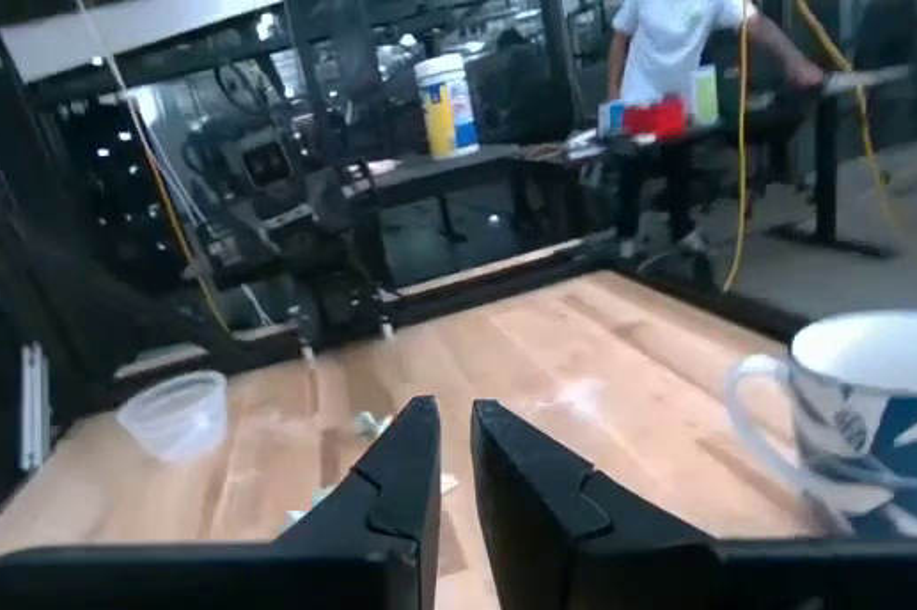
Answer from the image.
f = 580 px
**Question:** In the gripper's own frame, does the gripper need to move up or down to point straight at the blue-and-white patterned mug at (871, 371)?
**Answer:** Down

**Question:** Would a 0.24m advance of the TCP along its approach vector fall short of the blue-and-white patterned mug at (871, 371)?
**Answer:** No

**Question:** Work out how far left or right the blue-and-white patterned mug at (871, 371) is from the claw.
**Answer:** Right: 19.3cm

